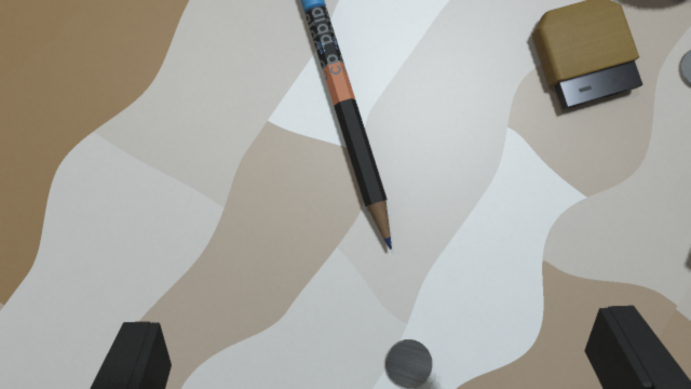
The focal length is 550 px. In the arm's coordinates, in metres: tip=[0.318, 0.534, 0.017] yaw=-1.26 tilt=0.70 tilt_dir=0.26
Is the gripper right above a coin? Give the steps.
Coin: at (408, 363)
Spot straight below the gripper: (350, 298)
Offset right in the image: about 0.022 m
Offset up in the image: about -0.026 m
Image right, in the arm's axes = (cos(yaw), sin(yaw)) = (cos(-1.26), sin(-1.26)) = (0.306, -0.952)
Image up, in the arm's axes = (-sin(yaw), cos(yaw)) = (0.952, 0.306)
Move = offset right * image right + offset up * image up = 0.022 * (0.306, -0.952) + (-0.026) * (0.952, 0.306) = (-0.018, -0.029) m
Target = tip + move = (0.318, 0.534) + (-0.018, -0.029) = (0.300, 0.505) m
Distance to move = sqrt((-0.018)^2 + (-0.029)^2) = 0.034 m
Lined up (within 0.02 m)? 0.034 >= 0.02, so no
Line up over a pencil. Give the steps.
Pencil: at (348, 113)
Spot straight below the gripper: (350, 298)
Offset right in the image: about 0.001 m
Offset up in the image: about 0.072 m
Image right, in the arm's axes = (cos(yaw), sin(yaw)) = (cos(-1.26), sin(-1.26)) = (0.306, -0.952)
Image up, in the arm's axes = (-sin(yaw), cos(yaw)) = (0.952, 0.306)
Move = offset right * image right + offset up * image up = 0.001 * (0.306, -0.952) + 0.072 * (0.952, 0.306) = (0.069, 0.021) m
Target = tip + move = (0.318, 0.534) + (0.069, 0.021) = (0.387, 0.555) m
Distance to move = sqrt(0.069^2 + 0.021^2) = 0.072 m
Lined up before moving (within 0.02 m)? 0.072 >= 0.02, so no
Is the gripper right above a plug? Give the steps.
Plug: at (587, 51)
Spot straight below the gripper: (350, 298)
Offset right in the image: about 0.099 m
Offset up in the image: about 0.095 m
Image right, in the arm's axes = (cos(yaw), sin(yaw)) = (cos(-1.26), sin(-1.26)) = (0.306, -0.952)
Image up, in the arm's axes = (-sin(yaw), cos(yaw)) = (0.952, 0.306)
Move = offset right * image right + offset up * image up = 0.099 * (0.306, -0.952) + 0.095 * (0.952, 0.306) = (0.121, -0.065) m
Target = tip + move = (0.318, 0.534) + (0.121, -0.065) = (0.439, 0.469) m
Distance to move = sqrt(0.121^2 + (-0.065)^2) = 0.137 m
Lined up (within 0.02 m)? 0.137 >= 0.02, so no
